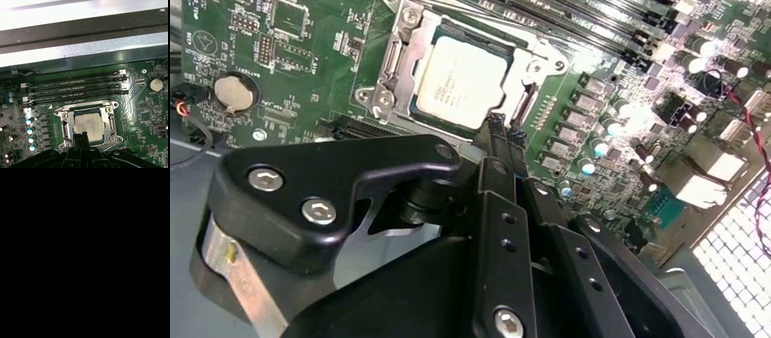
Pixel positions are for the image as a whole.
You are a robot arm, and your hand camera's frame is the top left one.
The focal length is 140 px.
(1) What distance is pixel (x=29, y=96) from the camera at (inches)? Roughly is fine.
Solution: 8
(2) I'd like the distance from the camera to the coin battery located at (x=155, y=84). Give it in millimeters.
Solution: 224
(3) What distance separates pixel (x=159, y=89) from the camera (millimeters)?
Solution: 224
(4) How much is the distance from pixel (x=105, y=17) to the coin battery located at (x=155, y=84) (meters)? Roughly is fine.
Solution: 0.19
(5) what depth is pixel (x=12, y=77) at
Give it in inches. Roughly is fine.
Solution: 8
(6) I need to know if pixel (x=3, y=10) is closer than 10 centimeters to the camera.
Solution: no
